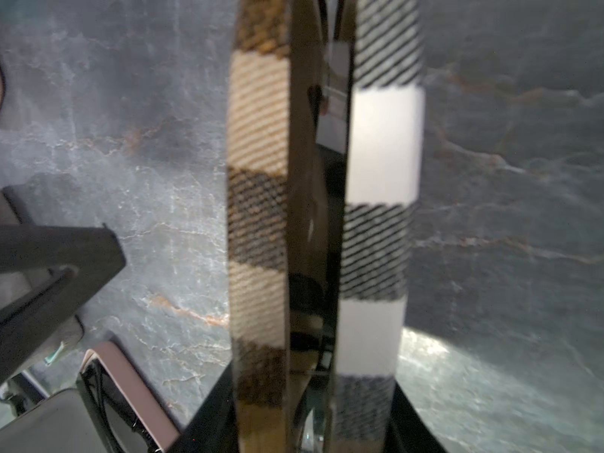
- closer to viewer point (x=480, y=187) vs point (x=156, y=310): Point (x=480, y=187).
- point-to-point distance point (x=156, y=310)–point (x=137, y=304): 2.1 cm.
- greater camera distance (point (x=515, y=101), point (x=180, y=373)): Point (x=180, y=373).
- line length point (x=480, y=187) to point (x=515, y=101): 2.5 cm.
